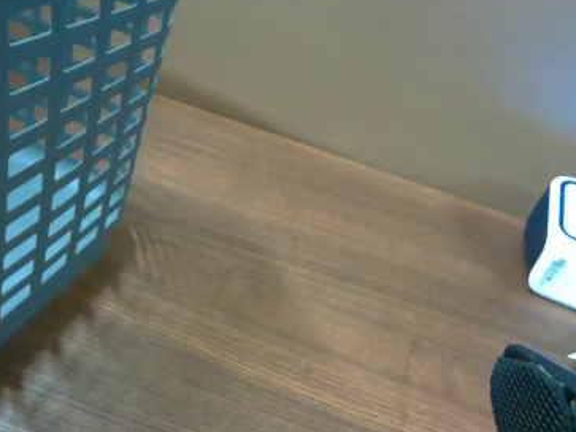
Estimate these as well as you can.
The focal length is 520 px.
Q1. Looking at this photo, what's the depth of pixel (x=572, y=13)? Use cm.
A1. 54.8 centimetres

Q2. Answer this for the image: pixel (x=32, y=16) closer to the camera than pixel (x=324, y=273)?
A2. Yes

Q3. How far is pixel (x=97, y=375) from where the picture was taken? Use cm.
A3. 34.7 centimetres

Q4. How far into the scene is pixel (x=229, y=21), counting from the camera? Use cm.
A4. 63.0 centimetres

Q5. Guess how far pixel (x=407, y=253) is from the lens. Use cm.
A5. 55.7 centimetres

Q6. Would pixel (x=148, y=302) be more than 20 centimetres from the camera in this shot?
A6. Yes

